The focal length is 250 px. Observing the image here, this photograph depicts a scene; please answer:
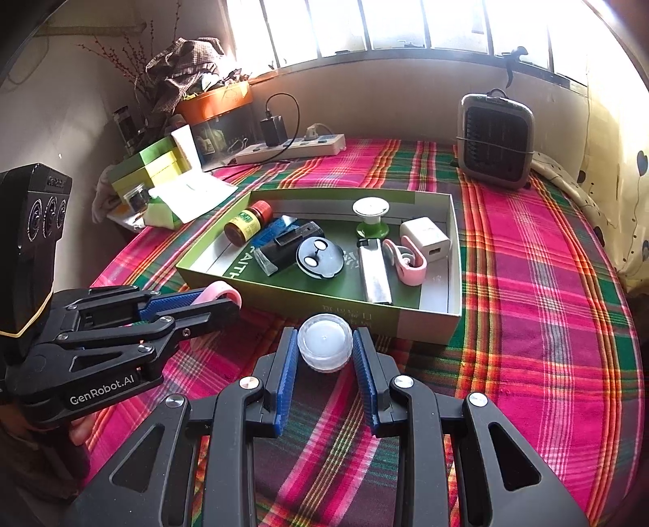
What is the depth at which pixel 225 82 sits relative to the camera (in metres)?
0.52

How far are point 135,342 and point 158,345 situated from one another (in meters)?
0.01

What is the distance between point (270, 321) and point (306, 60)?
2.200ft

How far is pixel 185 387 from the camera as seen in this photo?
16.2 centimetres

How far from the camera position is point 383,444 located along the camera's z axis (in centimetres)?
11.7

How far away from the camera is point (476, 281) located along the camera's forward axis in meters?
0.18

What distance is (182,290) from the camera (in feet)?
0.80

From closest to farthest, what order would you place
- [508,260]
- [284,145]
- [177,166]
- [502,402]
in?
1. [502,402]
2. [508,260]
3. [284,145]
4. [177,166]

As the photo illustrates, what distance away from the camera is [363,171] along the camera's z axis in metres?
0.38

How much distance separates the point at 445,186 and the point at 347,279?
214 mm

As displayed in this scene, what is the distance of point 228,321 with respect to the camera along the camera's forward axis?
0.14m

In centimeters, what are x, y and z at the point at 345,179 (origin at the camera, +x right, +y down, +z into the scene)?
(3.4, -13.9, 35.5)

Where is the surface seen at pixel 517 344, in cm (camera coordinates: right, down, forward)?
(14.2, 5.3, 13.6)

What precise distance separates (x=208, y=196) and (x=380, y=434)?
42.9cm

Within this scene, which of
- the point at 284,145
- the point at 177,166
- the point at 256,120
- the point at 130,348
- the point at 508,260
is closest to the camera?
the point at 130,348

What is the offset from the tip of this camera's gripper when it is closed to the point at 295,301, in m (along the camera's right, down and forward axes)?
(-0.020, -0.016, 0.042)

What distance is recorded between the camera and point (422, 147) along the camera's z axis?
43.3 centimetres

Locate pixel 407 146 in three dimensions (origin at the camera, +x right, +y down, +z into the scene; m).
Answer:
(0.175, -0.259, 0.447)

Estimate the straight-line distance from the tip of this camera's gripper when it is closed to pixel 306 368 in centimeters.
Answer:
4.7

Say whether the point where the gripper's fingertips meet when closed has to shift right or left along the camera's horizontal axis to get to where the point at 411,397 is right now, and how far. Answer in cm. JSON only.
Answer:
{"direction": "right", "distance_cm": 2.8}

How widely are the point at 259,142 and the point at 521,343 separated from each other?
0.81 meters

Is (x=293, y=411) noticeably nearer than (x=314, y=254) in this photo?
Yes

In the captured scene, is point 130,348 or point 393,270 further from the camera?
point 393,270

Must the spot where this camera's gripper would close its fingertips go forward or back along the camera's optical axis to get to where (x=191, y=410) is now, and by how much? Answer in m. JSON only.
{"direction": "back", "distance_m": 0.062}

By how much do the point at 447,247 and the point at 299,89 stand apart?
2.028ft

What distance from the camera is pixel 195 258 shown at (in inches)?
9.32

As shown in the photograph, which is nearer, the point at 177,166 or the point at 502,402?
the point at 502,402
